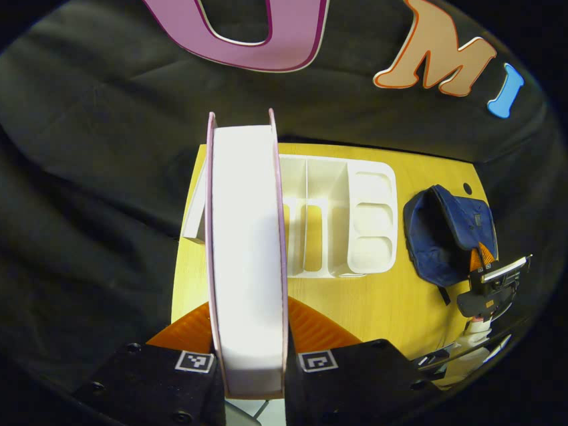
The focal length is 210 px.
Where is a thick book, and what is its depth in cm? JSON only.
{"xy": [246, 243], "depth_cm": 10.5}
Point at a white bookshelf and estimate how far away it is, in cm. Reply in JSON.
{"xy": [343, 217], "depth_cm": 39.9}
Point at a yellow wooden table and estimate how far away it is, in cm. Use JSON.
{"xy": [380, 303], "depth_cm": 42.2}
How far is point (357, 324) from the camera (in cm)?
40.6
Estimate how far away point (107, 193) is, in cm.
50.7
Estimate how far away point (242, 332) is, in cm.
9.2
